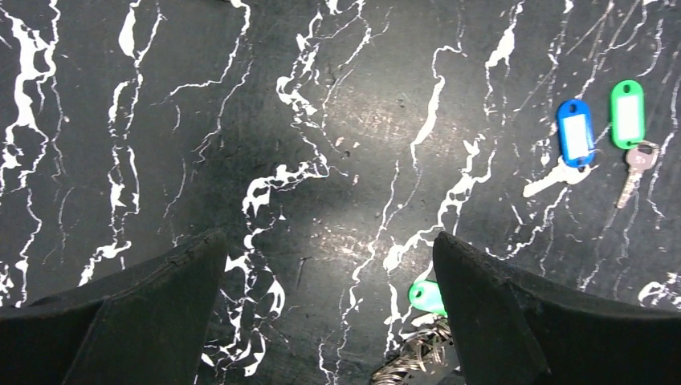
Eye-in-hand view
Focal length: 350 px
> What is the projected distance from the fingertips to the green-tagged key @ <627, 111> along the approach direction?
121 mm
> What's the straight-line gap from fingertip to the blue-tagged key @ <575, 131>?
207 mm
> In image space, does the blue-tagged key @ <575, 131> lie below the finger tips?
no
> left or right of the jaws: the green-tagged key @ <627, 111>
right
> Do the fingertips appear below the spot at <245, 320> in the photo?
no
